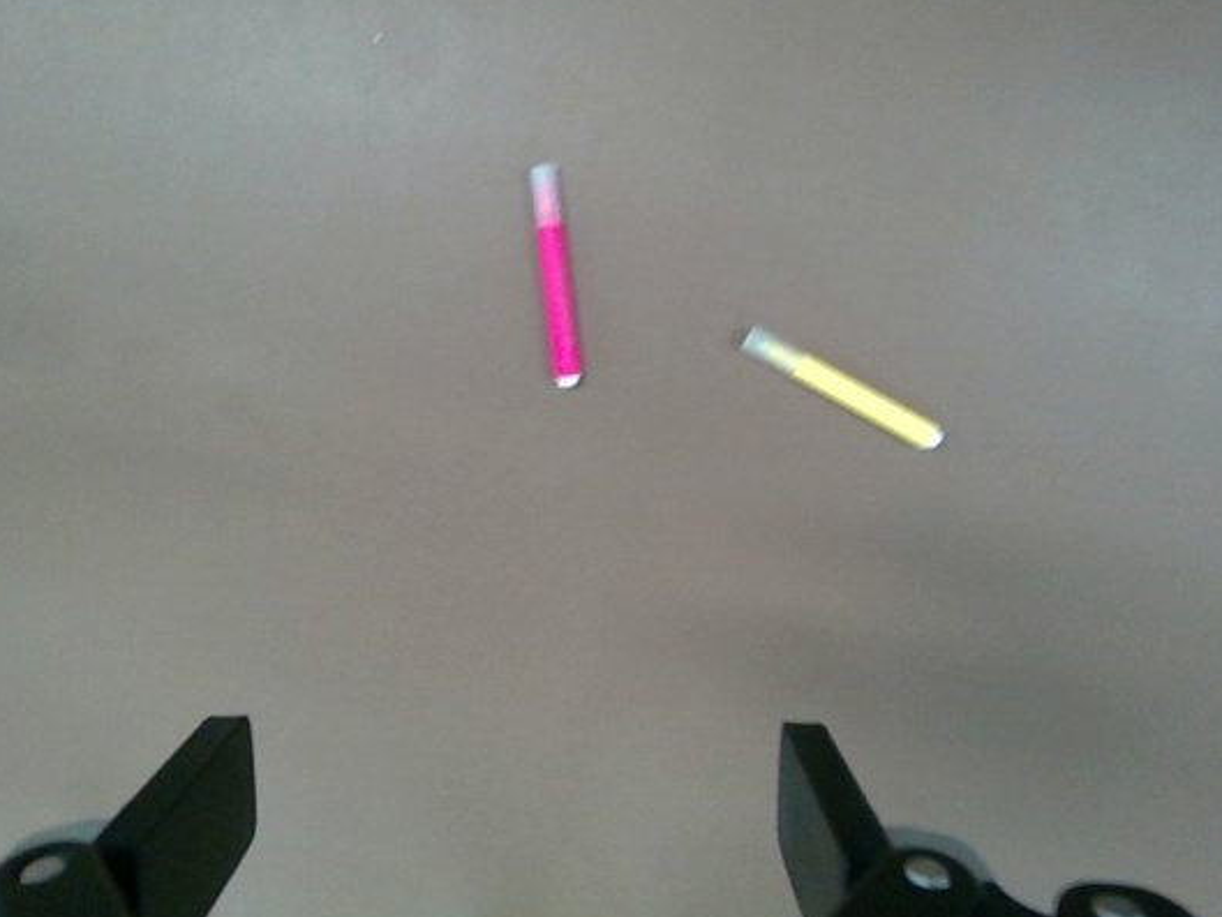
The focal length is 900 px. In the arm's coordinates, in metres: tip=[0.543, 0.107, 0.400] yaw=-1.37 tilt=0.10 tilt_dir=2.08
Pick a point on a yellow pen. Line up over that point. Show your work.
Yellow pen: at (844, 389)
Spot straight below the gripper: (622, 420)
Gap right in the image ≈ 0.135 m
Gap up in the image ≈ 0.021 m
Image right, in the arm's axes = (cos(yaw), sin(yaw)) = (cos(-1.37), sin(-1.37)) = (0.199, -0.980)
Image up, in the arm's axes = (-sin(yaw), cos(yaw)) = (0.980, 0.199)
Move = gap right × image right + gap up × image up = 0.135 × (0.199, -0.980) + 0.021 × (0.980, 0.199) = (0.047, -0.128) m
Target = tip + move = (0.543, 0.107) + (0.047, -0.128) = (0.590, -0.021) m
Length of the move = √(0.047² + (-0.128)²) = 0.136 m
Lined up already (within 0.02 m)? 0.136 ≥ 0.02, so no
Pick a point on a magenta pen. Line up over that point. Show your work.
Magenta pen: at (560, 276)
Spot straight below the gripper: (622, 420)
Gap right in the image ≈ -0.038 m
Gap up in the image ≈ 0.090 m
Image right, in the arm's axes = (cos(yaw), sin(yaw)) = (cos(-1.37), sin(-1.37)) = (0.199, -0.980)
Image up, in the arm's axes = (-sin(yaw), cos(yaw)) = (0.980, 0.199)
Move = gap right × image right + gap up × image up = -0.038 × (0.199, -0.980) + 0.090 × (0.980, 0.199) = (0.081, 0.055) m
Target = tip + move = (0.543, 0.107) + (0.081, 0.055) = (0.624, 0.162) m
Length of the move = √(0.081² + 0.055²) = 0.098 m
Lined up already (within 0.02 m)? 0.098 ≥ 0.02, so no
